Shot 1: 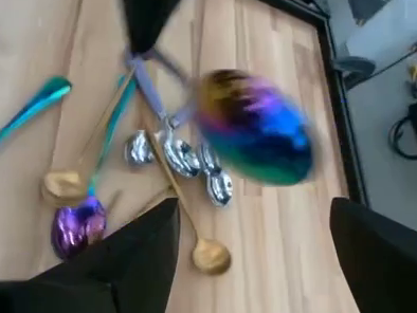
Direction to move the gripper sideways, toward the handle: left.
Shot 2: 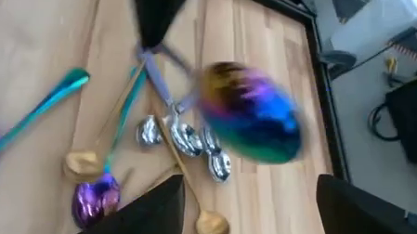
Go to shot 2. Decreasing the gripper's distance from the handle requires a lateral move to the left.
